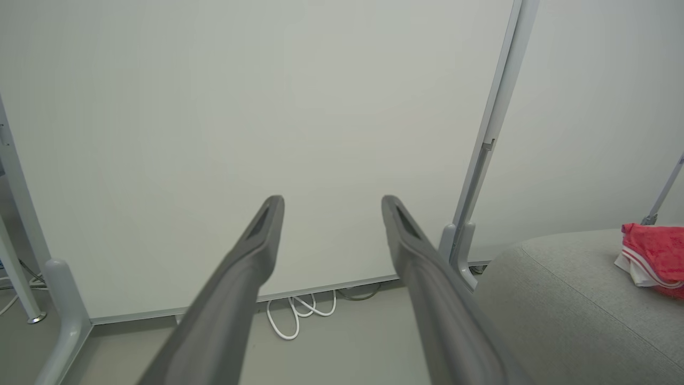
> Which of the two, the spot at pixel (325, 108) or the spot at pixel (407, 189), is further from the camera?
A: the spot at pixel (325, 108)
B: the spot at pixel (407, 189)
B
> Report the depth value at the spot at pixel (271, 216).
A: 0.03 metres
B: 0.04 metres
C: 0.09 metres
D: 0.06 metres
C
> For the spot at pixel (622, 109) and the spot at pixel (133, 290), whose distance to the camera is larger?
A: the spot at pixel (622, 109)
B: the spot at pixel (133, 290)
A
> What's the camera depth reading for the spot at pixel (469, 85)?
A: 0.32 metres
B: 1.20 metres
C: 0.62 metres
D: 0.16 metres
C
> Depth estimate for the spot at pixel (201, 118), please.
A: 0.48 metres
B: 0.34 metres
A
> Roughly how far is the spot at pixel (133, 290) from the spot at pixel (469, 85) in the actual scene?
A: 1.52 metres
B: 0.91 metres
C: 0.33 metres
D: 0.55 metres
B
